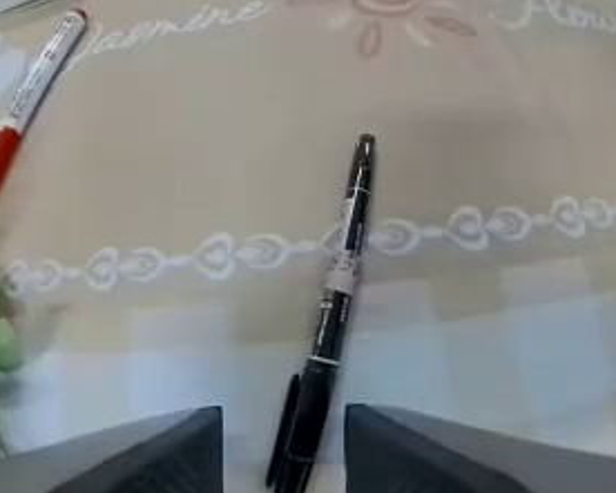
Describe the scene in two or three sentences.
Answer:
A black pen lies on a beige and white patterned tablecloth, with its clip end between two dark gripper fingers. A red and white marker lies at the upper left, and part of something green shows at the left edge. The cloth has white lettering, a flower design and a chain-like border.
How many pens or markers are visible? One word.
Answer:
Two
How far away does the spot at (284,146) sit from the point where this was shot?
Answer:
15.1 cm
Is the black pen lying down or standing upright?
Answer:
The black pen is lying down on the tablecloth.
